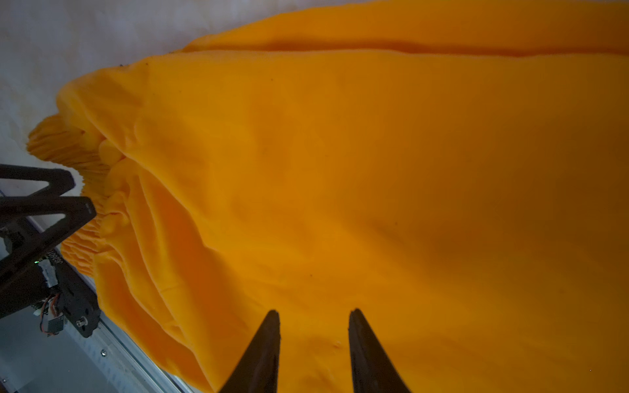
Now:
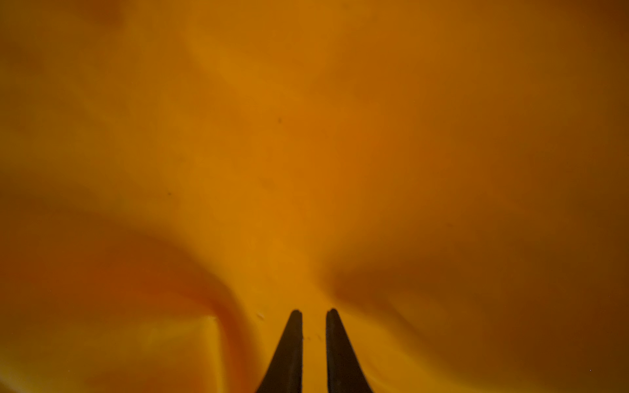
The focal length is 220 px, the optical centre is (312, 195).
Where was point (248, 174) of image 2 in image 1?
[243, 193]
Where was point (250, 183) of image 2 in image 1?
[244, 199]
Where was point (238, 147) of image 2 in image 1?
[236, 173]
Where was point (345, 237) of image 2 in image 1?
[312, 237]
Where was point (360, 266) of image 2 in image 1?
[322, 257]
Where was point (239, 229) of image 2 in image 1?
[236, 232]
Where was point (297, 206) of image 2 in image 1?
[279, 215]
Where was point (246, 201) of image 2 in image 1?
[241, 212]
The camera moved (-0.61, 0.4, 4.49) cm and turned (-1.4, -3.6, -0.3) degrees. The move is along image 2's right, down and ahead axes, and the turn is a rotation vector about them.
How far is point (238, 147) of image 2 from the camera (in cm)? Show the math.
Match in image 1: (236, 173)
Lens distortion: small
With the camera's turn undone = (236, 173) rotated by (1.4, 3.6, 0.3) degrees = (251, 168)
Parallax in y = 168 - 147 = 21 px
Pixels from centre = 168 - 195 = -27 px
Depth = (focal length * move down - pixels from centre * move ahead) / parallax = (220 * 0.4 - (-27) * 4.49) / 21 = (88 - (-121.23)) / 21 = 209.23 / 21 = 10.0 cm
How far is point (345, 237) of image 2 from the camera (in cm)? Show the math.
Match in image 1: (312, 237)
Lens distortion: small
With the camera's turn undone = (312, 237) rotated by (1.4, 3.6, 0.3) degrees = (326, 232)
Parallax in x = 326 - 345 = -19 px
Pixels from centre = 326 - 312 = 14 px
Depth = (focal length * move right - pixels from centre * move ahead) / parallax = (220 * (-0.61) - 14 * 4.49) / (-19) = (-134.2 - 62.86) / (-19) = -197.06 / (-19) = 10.4 cm
